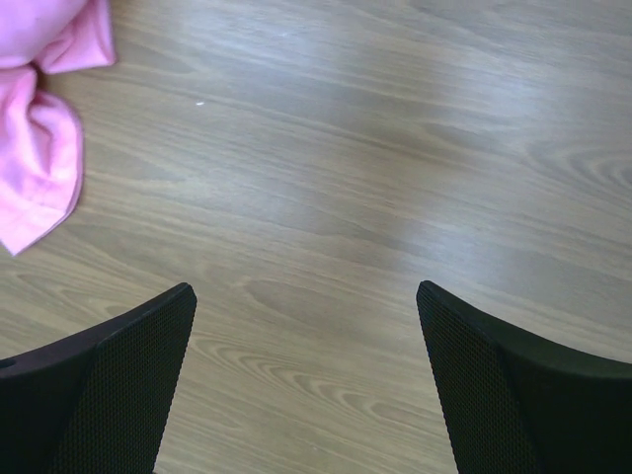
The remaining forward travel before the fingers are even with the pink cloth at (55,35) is 0.159 metres.
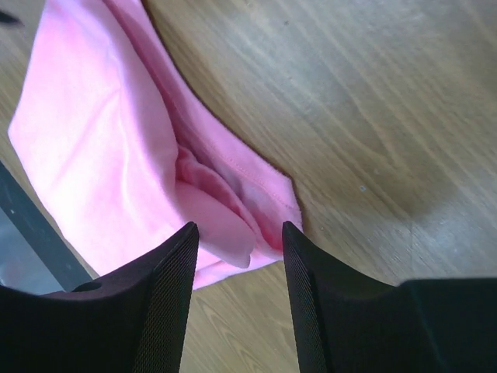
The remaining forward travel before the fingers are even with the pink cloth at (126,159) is 0.050 metres.
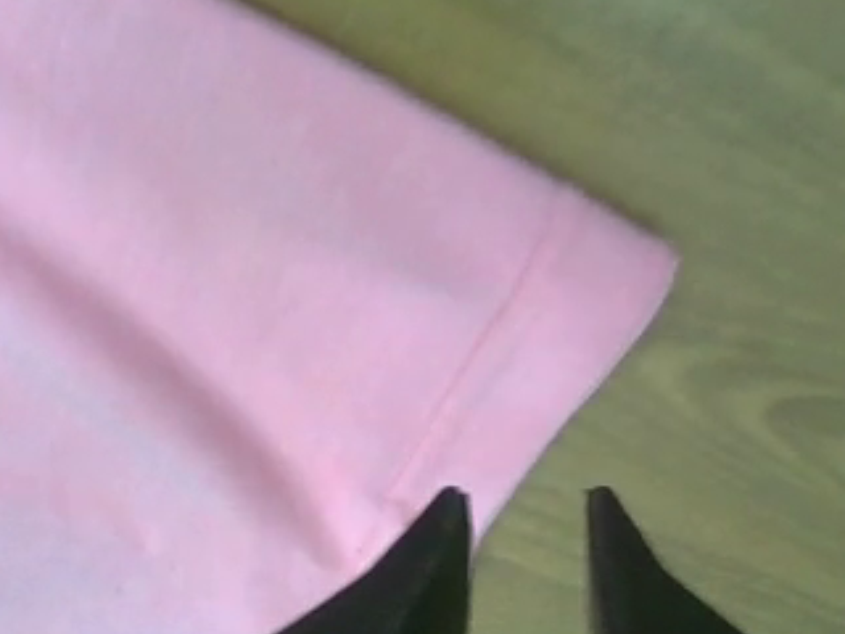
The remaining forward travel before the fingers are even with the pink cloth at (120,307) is 0.048 metres.
